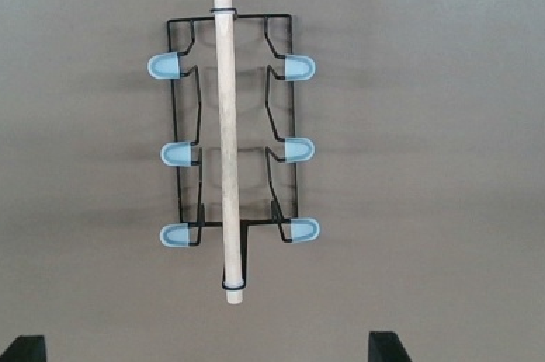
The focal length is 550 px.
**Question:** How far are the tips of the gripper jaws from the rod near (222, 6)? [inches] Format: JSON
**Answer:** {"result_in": 12.0}

